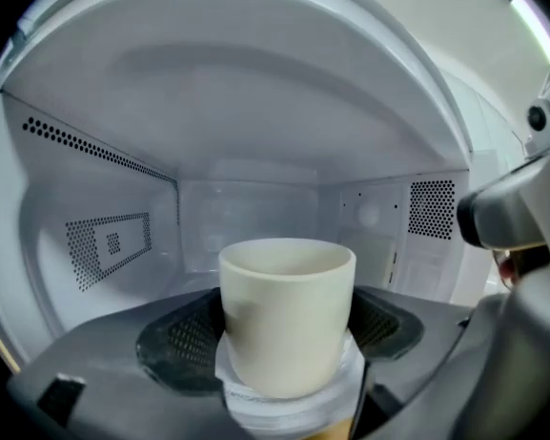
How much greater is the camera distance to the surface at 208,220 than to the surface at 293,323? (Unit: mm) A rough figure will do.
Approx. 200 mm.
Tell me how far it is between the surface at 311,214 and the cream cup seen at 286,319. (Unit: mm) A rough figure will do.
Approx. 265 mm.
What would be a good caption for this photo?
A gripper holds a plain cream cup in front of an open microwave.
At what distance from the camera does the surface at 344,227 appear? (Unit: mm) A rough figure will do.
Approx. 233 mm.
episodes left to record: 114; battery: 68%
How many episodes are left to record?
114 episodes
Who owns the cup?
The photo can't tell me that.
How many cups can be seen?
There is one cup.
